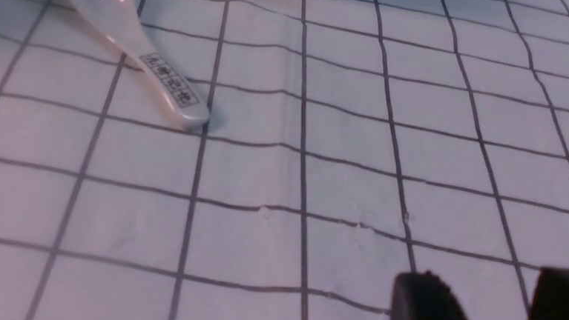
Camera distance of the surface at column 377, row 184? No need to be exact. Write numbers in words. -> thirty-two centimetres
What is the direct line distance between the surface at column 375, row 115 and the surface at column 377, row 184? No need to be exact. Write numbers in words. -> five centimetres
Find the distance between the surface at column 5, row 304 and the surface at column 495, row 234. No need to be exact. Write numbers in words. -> twenty-one centimetres
